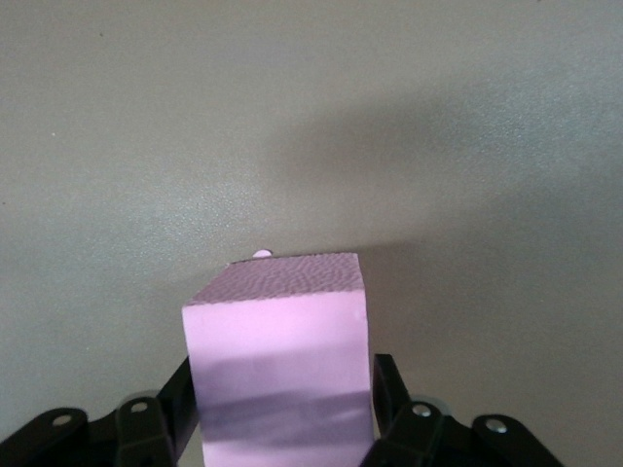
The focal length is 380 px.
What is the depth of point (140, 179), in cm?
17.7
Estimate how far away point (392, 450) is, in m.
0.087
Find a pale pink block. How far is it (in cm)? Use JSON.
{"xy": [275, 330], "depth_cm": 12.2}
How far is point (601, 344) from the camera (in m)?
0.179
